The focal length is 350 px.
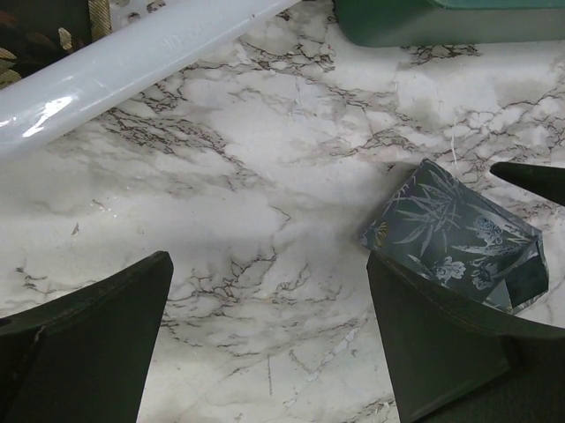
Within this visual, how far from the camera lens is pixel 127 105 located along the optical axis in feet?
0.644

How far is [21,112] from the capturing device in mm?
92

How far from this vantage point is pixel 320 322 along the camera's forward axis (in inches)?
9.79

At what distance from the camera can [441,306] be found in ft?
0.283

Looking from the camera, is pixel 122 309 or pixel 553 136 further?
pixel 553 136

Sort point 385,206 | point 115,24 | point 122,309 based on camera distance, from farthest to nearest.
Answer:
point 385,206 > point 115,24 > point 122,309

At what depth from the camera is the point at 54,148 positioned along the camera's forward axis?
0.619ft

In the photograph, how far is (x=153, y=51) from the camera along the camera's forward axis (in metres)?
0.101

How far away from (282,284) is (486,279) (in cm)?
12.5

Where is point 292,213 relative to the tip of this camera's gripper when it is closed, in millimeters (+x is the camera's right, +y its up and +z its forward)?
(12, 20, 84)

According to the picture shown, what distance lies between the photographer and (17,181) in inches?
7.30

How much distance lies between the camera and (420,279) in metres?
0.108

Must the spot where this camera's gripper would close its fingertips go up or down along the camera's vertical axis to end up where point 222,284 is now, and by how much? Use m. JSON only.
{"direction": "down", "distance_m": 0.026}

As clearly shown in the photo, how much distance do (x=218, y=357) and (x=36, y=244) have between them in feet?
0.422

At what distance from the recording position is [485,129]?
270 millimetres

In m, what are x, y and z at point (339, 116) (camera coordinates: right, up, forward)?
(0.037, 0.067, 0.234)

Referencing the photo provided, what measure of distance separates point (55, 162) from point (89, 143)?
0.069 feet

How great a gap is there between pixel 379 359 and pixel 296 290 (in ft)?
0.304

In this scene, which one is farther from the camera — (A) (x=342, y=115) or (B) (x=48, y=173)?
(A) (x=342, y=115)

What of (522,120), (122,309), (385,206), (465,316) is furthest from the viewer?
(522,120)

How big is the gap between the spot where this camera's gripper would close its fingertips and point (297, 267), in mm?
92

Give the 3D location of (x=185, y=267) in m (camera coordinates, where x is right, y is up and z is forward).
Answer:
(-0.062, -0.032, 0.217)

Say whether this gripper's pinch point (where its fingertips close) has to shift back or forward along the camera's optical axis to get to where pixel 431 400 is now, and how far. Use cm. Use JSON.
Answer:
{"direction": "back", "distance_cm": 6.3}

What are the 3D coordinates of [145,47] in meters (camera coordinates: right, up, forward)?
(-0.041, 0.049, 0.100)

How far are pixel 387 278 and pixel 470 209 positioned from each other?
9.9 centimetres

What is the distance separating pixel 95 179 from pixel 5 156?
0.107 meters

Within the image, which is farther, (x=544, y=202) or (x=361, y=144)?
(x=544, y=202)
